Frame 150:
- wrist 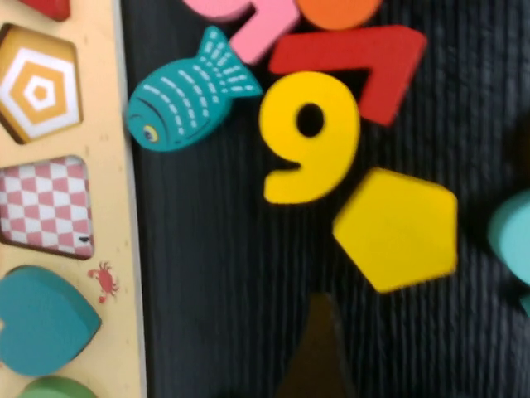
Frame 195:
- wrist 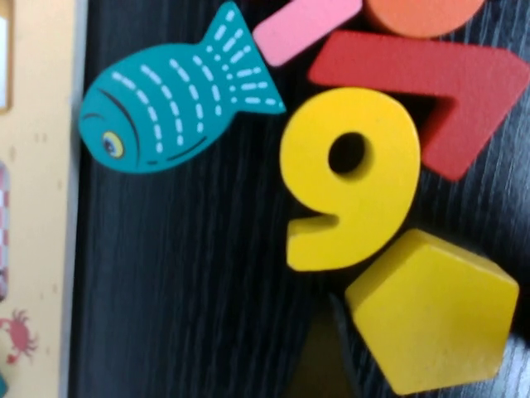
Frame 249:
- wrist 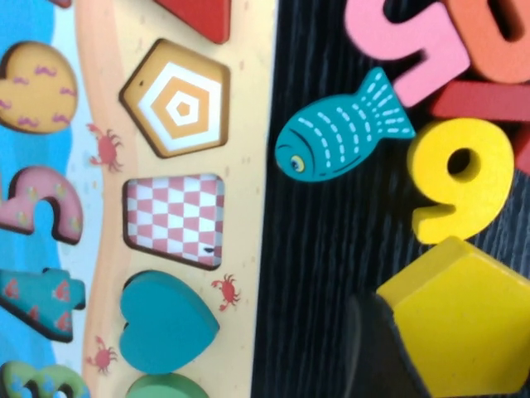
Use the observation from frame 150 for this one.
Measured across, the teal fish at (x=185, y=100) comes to 0.9 in.
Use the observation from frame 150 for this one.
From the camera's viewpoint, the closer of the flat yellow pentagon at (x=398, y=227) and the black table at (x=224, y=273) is the flat yellow pentagon.
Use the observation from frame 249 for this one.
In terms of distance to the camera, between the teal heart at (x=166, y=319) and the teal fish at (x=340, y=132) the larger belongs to the teal heart.
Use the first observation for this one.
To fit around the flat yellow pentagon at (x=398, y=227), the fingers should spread 1.3 in.
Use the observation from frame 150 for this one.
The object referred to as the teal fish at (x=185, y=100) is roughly 1.5 in long.
